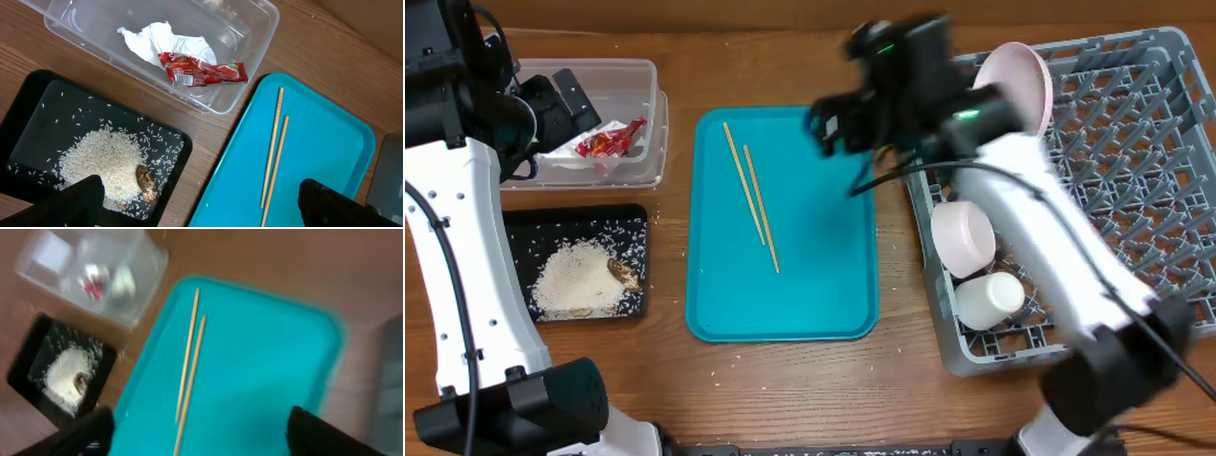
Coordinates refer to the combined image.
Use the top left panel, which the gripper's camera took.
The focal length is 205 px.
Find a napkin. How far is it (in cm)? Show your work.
Location: (157, 41)
Edges: (130, 49), (205, 40)
Span in the image = sqrt((205 - 130)^2 + (49 - 40)^2) = 76 px
Actual span: about 12.6 cm
Depth = focal length * actual span / span in the image = 205 * 12.6 / 76 = 34.0 cm
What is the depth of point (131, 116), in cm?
35.7
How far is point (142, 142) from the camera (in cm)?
36.0
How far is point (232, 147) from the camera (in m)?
0.390
